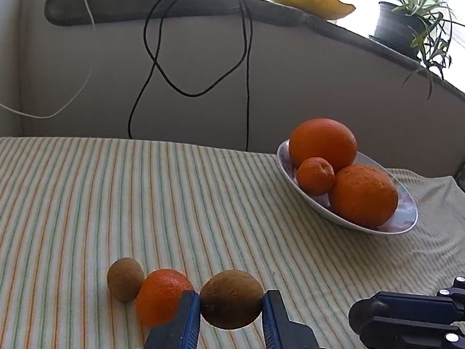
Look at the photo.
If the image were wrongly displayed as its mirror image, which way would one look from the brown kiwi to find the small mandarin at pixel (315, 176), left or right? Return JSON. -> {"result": "left"}
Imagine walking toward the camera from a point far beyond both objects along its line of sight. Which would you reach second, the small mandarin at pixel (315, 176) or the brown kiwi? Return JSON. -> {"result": "the brown kiwi"}
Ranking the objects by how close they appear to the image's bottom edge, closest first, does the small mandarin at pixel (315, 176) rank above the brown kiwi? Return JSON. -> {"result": "no"}
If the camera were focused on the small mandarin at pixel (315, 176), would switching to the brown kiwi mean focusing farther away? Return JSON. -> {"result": "no"}
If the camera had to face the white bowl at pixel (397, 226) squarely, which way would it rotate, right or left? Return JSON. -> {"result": "right"}
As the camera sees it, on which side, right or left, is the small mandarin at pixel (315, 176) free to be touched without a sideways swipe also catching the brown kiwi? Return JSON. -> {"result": "right"}
